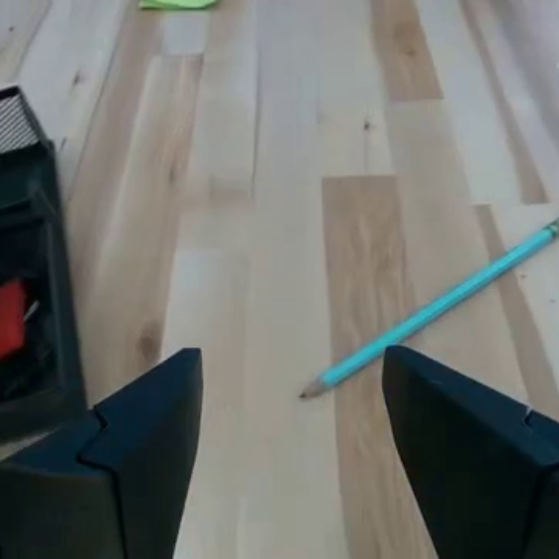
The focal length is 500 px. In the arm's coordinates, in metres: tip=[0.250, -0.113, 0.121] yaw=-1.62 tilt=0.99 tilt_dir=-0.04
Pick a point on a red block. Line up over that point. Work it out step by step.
Red block: pixel (3, 319)
Spot straight below the gripper: (283, 511)
Error right in the image ≈ -0.141 m
Error up in the image ≈ 0.089 m
Image right, in the arm's axes = (cos(yaw), sin(yaw)) = (cos(-1.62), sin(-1.62)) = (-0.049, -0.999)
Image up, in the arm's axes = (-sin(yaw), cos(yaw)) = (0.999, -0.049)
Move = error right × image right + error up × image up = -0.141 × (-0.049, -0.999) + 0.089 × (0.999, -0.049) = (0.096, 0.136) m
New position = tip + move = (0.250, -0.113) + (0.096, 0.136) = (0.346, 0.023) m
Length of the move = √(0.096² + 0.136²) = 0.166 m
Lined up before moving (within 0.02 m)? 0.166 ≥ 0.02, so no
